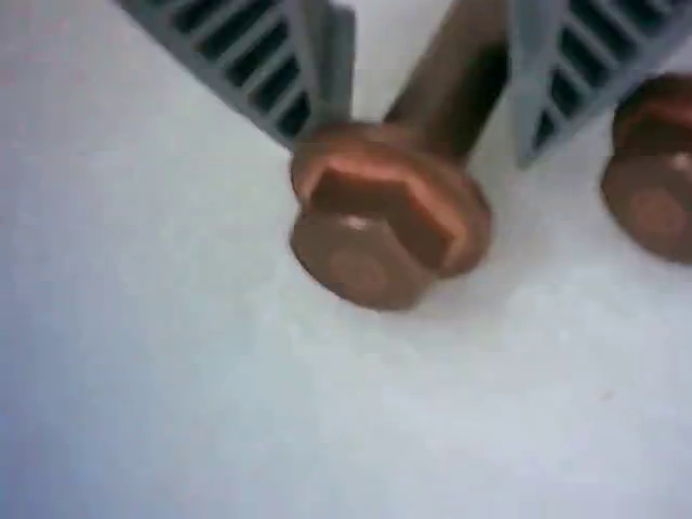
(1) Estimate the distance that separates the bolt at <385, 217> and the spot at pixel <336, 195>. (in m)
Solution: About 0.008 m
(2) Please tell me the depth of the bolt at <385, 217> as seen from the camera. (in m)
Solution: About 0.069 m
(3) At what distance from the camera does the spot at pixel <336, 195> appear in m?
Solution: About 0.071 m
